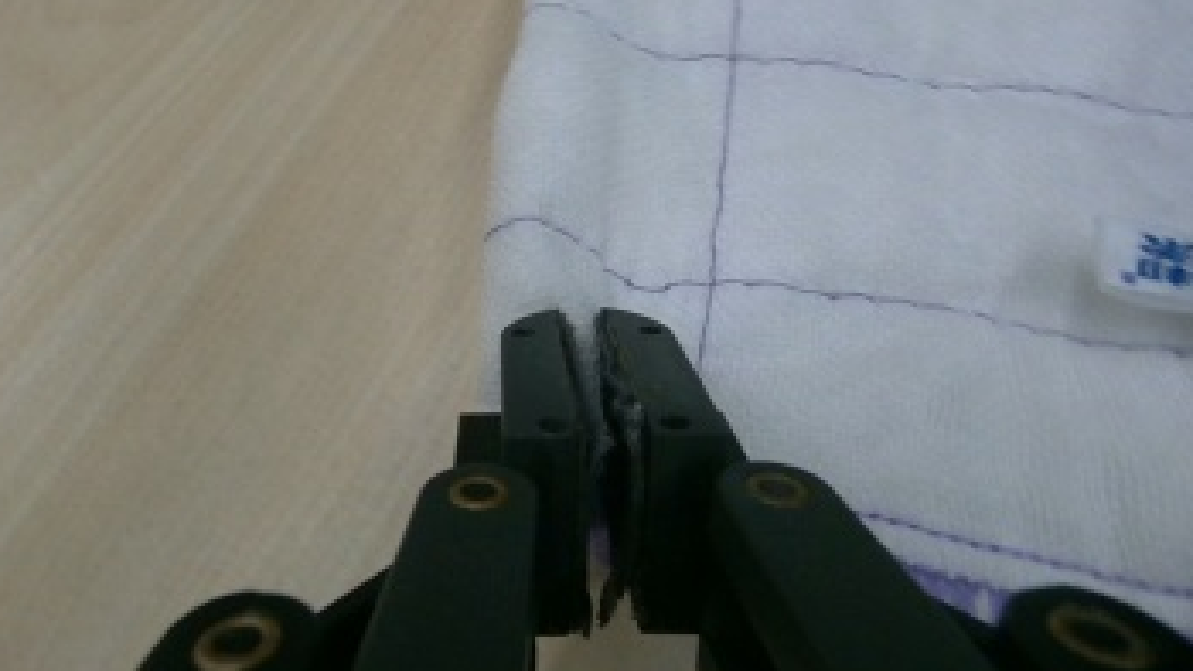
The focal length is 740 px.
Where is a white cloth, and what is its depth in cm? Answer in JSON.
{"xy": [840, 107], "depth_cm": 13.4}
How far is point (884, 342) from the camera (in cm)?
10.6
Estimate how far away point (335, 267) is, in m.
0.131
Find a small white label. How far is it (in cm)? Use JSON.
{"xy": [1170, 270], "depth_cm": 10.7}
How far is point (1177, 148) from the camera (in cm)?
12.6
